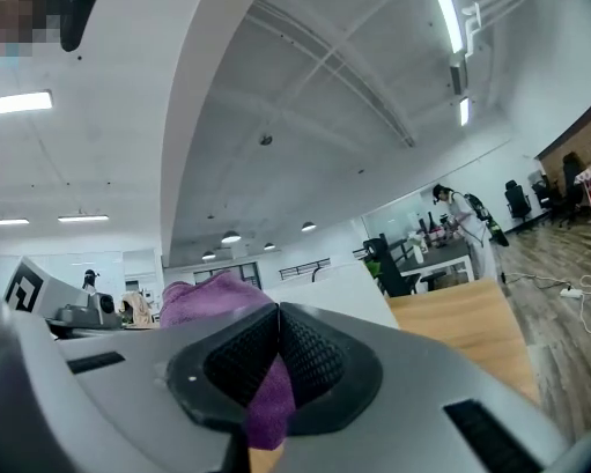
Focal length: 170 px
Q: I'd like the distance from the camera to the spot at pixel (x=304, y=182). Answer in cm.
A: 562 centimetres
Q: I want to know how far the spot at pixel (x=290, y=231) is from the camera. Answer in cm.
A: 698 centimetres
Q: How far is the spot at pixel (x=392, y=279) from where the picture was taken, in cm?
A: 132 centimetres
